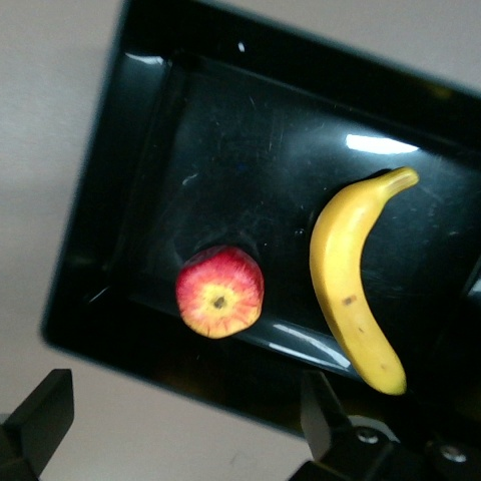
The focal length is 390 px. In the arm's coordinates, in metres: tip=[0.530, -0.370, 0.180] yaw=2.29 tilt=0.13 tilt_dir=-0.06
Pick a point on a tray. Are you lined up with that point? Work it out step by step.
Tray: pixel (218, 130)
Spot straight below the gripper: (213, 298)
Gap right in the picture: about 0.002 m
Gap up in the picture: about 0.126 m
Picture right, in the arm's axes = (cos(yaw), sin(yaw)) = (cos(2.29), sin(2.29)) = (-0.659, 0.752)
Picture up, in the arm's axes = (-sin(yaw), cos(yaw)) = (-0.752, -0.659)
Move = gap right * picture right + gap up * picture up = 0.002 * (-0.659, 0.752) + 0.126 * (-0.752, -0.659) = (-0.096, -0.082) m
Target = tip + move = (0.530, -0.370) + (-0.096, -0.082) = (0.434, -0.452) m
Length of the move = sqrt((-0.096)^2 + (-0.082)^2) = 0.126 m
Lined up (within 0.02 m)? 0.126 >= 0.02, so no
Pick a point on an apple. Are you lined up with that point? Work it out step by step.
Apple: pixel (220, 292)
Spot straight below the gripper: (213, 298)
Gap right in the picture: about 0.005 m
Gap up in the picture: about 0.005 m
Picture right, in the arm's axes = (cos(yaw), sin(yaw)) = (cos(2.29), sin(2.29)) = (-0.659, 0.752)
Picture up, in the arm's axes = (-sin(yaw), cos(yaw)) = (-0.752, -0.659)
Move = gap right * picture right + gap up * picture up = 0.005 * (-0.659, 0.752) + 0.005 * (-0.752, -0.659) = (-0.007, 0.000) m
Target = tip + move = (0.530, -0.370) + (-0.007, 0.000) = (0.523, -0.370) m
Length of the move = sqrt((-0.007)^2 + 0.000^2) = 0.007 m
Lined up (within 0.02 m)? 0.007 < 0.02, so yes
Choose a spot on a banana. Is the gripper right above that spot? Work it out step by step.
Banana: pixel (350, 286)
Spot straight below the gripper: (213, 298)
Gap right in the picture: about 0.104 m
Gap up in the picture: about 0.003 m
Picture right, in the arm's axes = (cos(yaw), sin(yaw)) = (cos(2.29), sin(2.29)) = (-0.659, 0.752)
Picture up, in the arm's axes = (-sin(yaw), cos(yaw)) = (-0.752, -0.659)
Move = gap right * picture right + gap up * picture up = 0.104 * (-0.659, 0.752) + 0.003 * (-0.752, -0.659) = (-0.071, 0.076) m
Target = tip + move = (0.530, -0.370) + (-0.071, 0.076) = (0.459, -0.294) m
Length of the move = sqrt((-0.071)^2 + 0.076^2) = 0.104 m
Lined up (within 0.02 m)? 0.104 >= 0.02, so no
